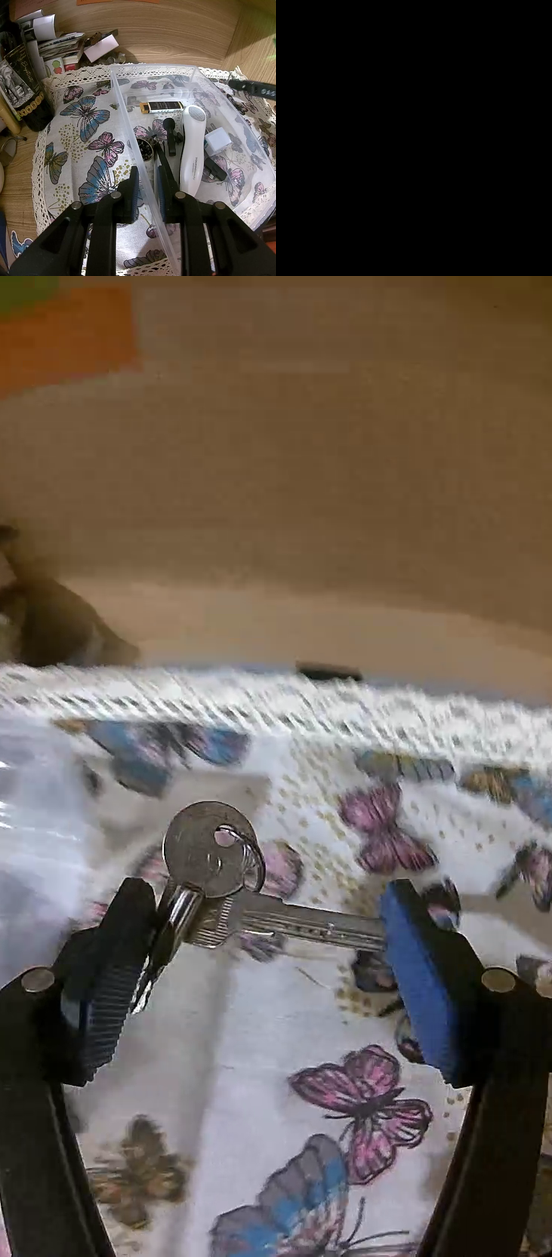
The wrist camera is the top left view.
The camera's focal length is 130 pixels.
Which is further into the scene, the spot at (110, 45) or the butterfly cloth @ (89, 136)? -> spot at (110, 45)
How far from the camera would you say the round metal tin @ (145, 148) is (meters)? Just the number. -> 0.176
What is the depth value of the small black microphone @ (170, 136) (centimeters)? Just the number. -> 18.2
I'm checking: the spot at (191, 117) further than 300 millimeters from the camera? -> no
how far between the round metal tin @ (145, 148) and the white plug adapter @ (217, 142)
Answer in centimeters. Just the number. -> 10.4
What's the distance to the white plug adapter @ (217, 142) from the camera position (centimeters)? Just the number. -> 16.1
